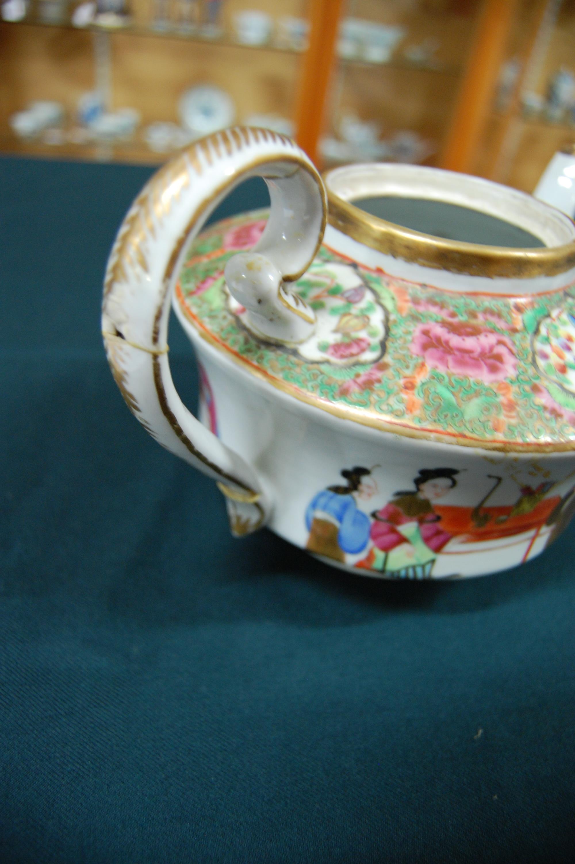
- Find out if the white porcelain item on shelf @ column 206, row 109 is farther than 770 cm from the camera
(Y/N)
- N
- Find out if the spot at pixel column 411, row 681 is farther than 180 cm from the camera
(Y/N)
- N
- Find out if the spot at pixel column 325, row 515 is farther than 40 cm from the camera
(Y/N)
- Y
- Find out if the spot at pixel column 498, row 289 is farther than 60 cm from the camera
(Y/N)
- Y
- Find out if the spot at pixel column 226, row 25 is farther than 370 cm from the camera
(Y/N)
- N
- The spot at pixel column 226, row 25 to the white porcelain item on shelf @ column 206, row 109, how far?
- about 12.1 in
